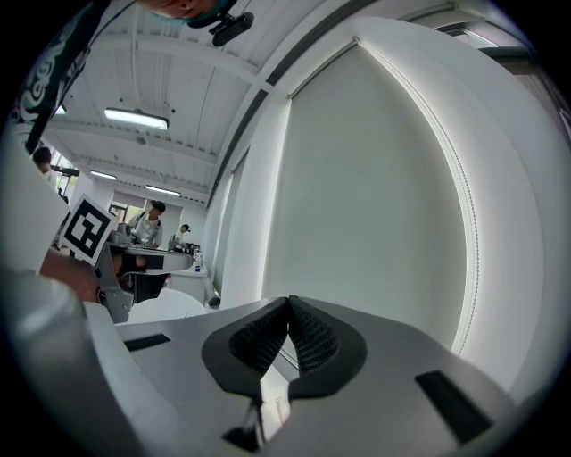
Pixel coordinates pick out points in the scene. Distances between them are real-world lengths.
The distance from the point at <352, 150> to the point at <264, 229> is 23 inches.
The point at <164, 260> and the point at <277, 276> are 21 inches apart.
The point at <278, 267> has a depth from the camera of 25 inches.
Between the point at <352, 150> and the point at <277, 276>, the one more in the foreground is the point at <352, 150>.
